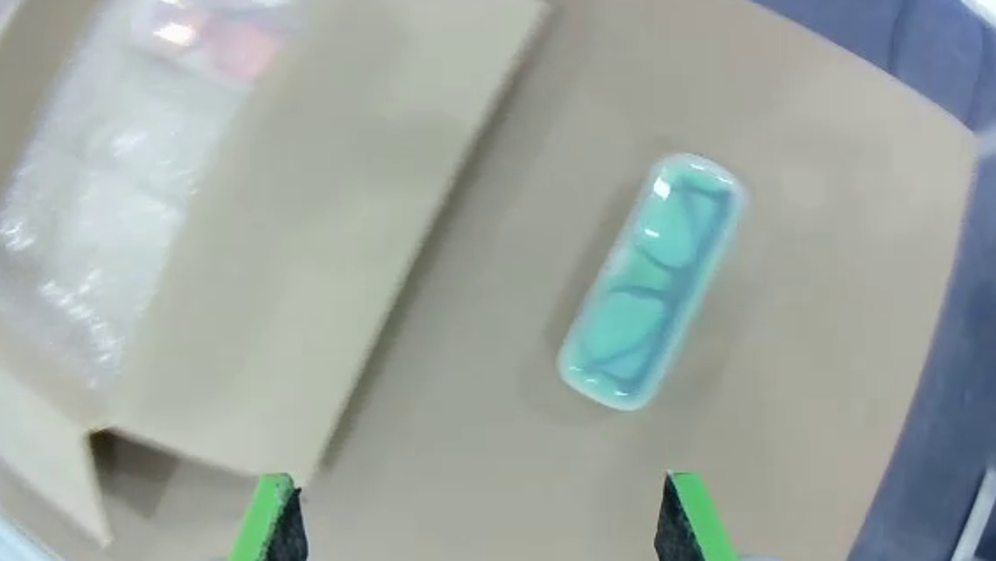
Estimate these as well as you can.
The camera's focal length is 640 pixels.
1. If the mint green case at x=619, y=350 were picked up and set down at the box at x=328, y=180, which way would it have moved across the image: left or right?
Left
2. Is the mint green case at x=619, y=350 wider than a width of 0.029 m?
Yes
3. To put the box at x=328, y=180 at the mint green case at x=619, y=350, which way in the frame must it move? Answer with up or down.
Down
